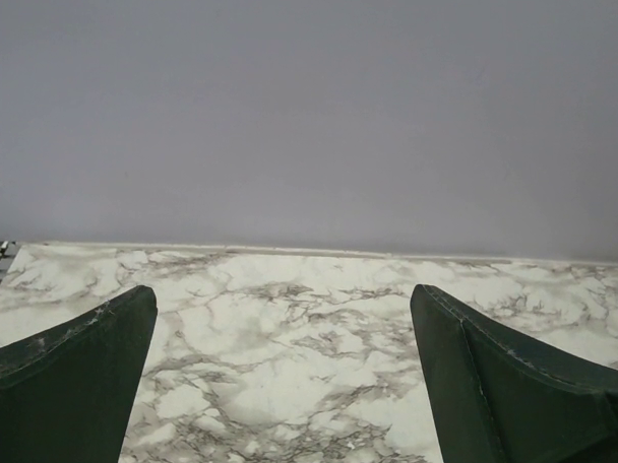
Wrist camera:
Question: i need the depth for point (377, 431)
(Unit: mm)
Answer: Point (377, 431) sits about 514 mm away.

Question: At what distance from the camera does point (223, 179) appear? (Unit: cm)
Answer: Point (223, 179) sits about 62.4 cm away.

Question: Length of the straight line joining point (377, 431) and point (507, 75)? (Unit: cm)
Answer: That's roughly 46.2 cm.

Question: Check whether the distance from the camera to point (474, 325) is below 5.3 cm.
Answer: No

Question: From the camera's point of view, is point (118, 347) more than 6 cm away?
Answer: Yes

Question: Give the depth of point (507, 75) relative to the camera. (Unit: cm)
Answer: The depth is 54.8 cm.

